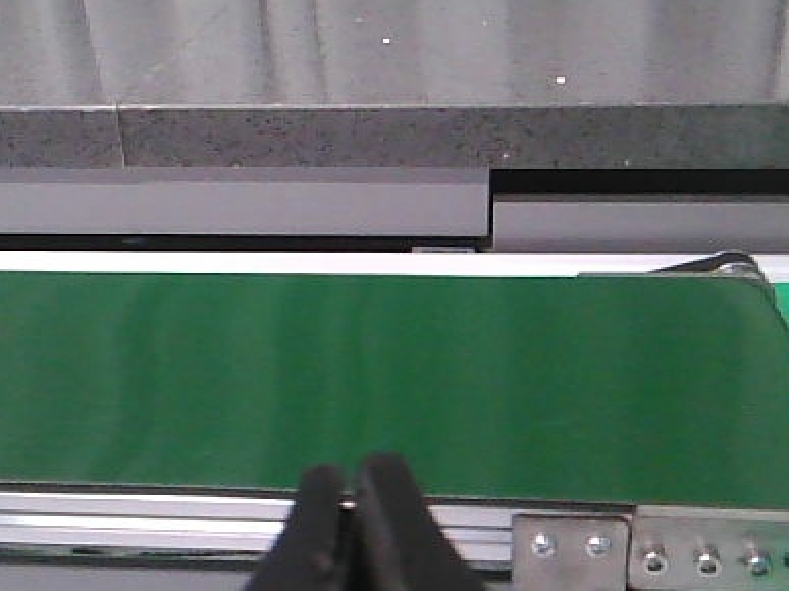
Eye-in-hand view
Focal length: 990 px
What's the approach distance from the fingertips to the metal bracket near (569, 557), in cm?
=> About 14 centimetres along the axis.
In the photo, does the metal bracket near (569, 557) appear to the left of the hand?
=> no
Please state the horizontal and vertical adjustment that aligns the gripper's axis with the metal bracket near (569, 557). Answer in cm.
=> Move 6 centimetres to the right and 11 centimetres down.
